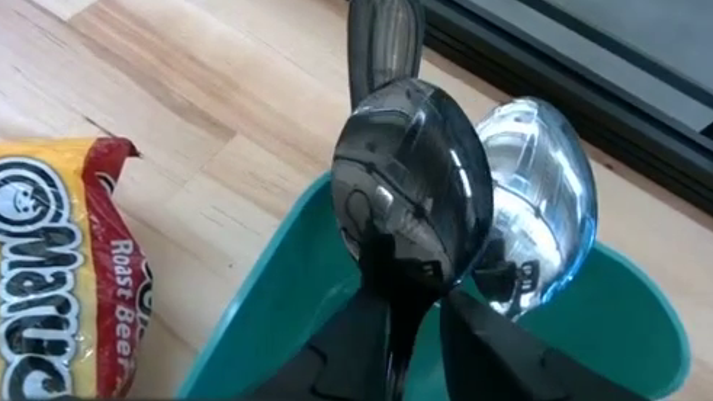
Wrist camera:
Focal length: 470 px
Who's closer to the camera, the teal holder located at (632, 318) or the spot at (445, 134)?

I'd say the spot at (445, 134).

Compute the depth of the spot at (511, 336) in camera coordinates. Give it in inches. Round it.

About 3 in from the camera.

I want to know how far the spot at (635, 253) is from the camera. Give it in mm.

The camera is 194 mm from the spot at (635, 253).

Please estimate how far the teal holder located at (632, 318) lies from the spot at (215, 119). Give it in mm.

approx 163 mm

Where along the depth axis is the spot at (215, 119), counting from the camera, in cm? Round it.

About 19 cm from the camera.

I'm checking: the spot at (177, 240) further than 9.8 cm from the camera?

Yes.

